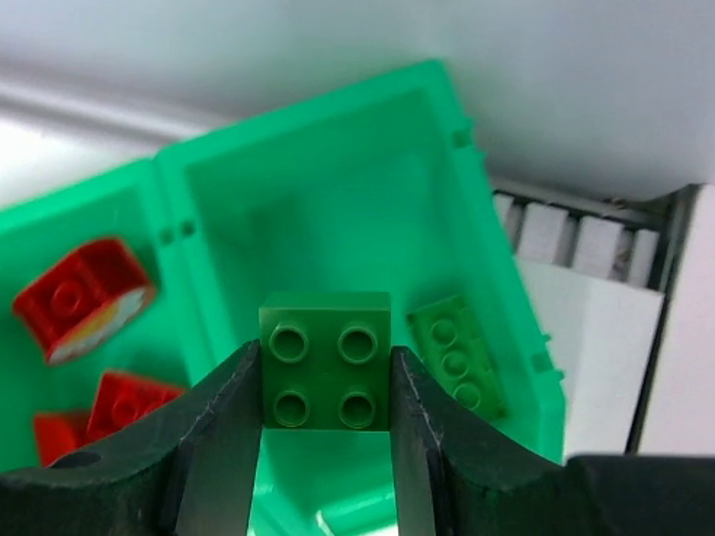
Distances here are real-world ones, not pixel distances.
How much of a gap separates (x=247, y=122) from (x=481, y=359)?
0.15 m

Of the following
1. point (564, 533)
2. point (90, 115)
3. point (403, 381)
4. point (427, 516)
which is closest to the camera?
point (564, 533)

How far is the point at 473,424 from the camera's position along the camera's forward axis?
9.2cm

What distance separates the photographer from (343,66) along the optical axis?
0.25m

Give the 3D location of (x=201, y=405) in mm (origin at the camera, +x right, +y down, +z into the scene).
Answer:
(-28, 24, 99)

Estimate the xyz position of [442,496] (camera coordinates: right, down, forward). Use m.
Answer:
(0.010, 0.027, 0.067)

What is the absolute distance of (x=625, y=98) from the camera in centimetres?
21.7

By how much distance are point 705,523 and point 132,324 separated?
0.30 metres

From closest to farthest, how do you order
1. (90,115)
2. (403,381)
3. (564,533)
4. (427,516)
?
(564,533)
(427,516)
(403,381)
(90,115)

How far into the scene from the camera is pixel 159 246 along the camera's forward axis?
222 mm

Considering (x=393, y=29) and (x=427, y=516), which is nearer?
(x=427, y=516)

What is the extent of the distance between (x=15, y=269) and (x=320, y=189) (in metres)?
0.15

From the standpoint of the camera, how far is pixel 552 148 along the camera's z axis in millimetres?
277

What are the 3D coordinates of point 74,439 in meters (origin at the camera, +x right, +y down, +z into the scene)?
(-0.134, 0.081, 0.263)

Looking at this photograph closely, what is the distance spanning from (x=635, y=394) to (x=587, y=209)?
0.10 metres

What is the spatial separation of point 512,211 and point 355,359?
212 millimetres

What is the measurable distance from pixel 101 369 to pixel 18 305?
0.172 ft

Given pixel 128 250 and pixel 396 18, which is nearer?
pixel 396 18

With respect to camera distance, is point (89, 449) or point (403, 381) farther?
point (403, 381)

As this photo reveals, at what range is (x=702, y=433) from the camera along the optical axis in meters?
0.27

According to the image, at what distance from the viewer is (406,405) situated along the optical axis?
0.344ft

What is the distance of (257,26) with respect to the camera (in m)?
0.23

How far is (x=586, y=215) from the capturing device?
0.31 metres
